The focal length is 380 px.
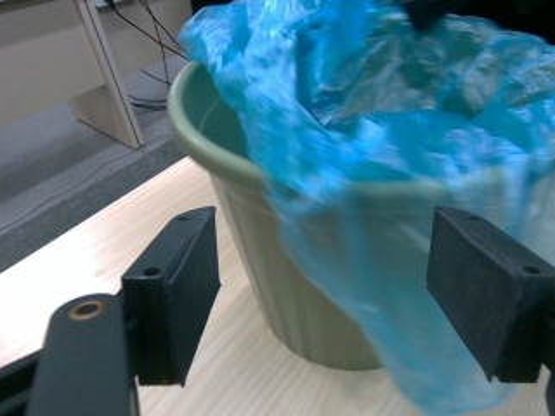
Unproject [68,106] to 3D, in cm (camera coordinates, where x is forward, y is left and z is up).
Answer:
(210.7, 114.7, 55.9)

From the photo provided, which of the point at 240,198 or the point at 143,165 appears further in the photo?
the point at 143,165

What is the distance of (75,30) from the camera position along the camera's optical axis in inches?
53.64

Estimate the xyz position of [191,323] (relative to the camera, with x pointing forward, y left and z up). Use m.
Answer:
(0.083, 0.019, -0.025)

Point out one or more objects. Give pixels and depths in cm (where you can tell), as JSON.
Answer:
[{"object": "bag", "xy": [450, 174]}, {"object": "bin", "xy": [276, 304], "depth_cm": 25.9}]

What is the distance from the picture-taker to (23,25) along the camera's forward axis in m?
1.243

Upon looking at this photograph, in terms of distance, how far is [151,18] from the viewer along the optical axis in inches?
60.24

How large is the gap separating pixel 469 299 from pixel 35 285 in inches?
15.98

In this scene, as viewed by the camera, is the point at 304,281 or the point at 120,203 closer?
the point at 304,281

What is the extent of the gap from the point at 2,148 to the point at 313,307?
2.111 m

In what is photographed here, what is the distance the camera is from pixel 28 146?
6.006ft

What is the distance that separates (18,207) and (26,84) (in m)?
0.476

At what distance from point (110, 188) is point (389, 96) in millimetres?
1466

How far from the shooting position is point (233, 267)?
1.210 feet

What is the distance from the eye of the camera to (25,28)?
1.248 metres

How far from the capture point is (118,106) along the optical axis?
5.228 feet

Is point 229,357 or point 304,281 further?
point 229,357

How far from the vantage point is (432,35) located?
251 millimetres
